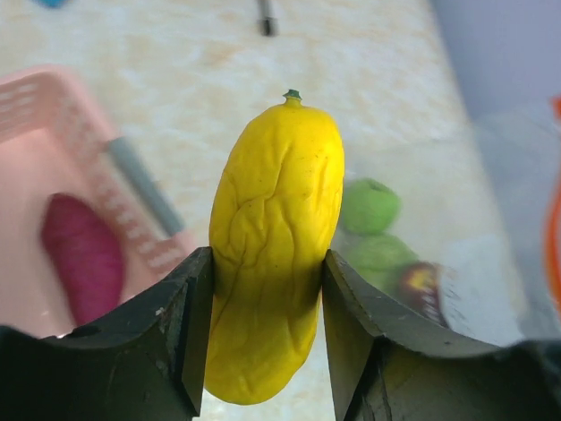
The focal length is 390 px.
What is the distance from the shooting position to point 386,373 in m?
0.066

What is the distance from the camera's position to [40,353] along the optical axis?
0.132ft

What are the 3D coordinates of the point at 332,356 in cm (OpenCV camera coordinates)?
(1.6, 4.5, 12.0)

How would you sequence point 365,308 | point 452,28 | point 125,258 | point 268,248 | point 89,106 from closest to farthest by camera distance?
point 365,308
point 268,248
point 89,106
point 125,258
point 452,28

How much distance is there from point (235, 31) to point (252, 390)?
17.14 inches

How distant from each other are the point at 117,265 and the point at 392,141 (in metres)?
0.454

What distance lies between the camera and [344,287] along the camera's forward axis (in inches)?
4.18

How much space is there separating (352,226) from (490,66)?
1.787 ft

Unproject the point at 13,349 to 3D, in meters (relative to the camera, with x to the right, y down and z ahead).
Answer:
(-0.026, 0.014, 0.037)

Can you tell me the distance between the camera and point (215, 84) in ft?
1.414

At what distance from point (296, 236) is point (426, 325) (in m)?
0.056

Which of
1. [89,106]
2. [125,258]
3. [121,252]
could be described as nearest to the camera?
[89,106]

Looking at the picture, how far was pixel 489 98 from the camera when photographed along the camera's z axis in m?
0.786

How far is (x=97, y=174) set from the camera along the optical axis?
0.299 metres

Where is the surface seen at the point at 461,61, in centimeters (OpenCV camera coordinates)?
(37.7, -31.2, 81.8)

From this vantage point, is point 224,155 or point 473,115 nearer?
point 224,155

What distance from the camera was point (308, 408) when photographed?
401 millimetres

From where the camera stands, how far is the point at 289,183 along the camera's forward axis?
0.128m

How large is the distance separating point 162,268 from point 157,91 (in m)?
0.185

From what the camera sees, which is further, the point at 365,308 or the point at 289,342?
the point at 289,342

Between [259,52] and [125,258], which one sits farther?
[259,52]

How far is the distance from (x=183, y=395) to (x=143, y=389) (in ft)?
0.107

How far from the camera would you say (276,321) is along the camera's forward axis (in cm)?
13.4
